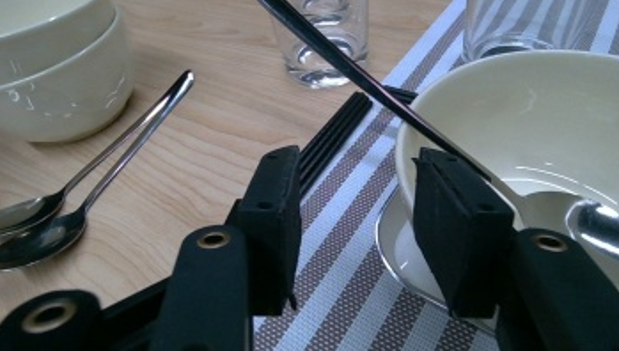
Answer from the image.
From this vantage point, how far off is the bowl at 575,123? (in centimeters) roughly 16.6 cm
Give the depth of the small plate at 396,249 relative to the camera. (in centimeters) roughly 17.8 cm
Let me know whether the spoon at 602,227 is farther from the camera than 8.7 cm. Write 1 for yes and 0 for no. 1
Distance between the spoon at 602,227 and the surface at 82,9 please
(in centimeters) roughly 29.3 cm
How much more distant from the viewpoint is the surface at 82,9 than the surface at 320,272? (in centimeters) roughly 4.5 cm
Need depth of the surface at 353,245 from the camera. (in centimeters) roughly 19.1 cm
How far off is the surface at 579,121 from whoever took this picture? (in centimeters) roughly 16.5 cm
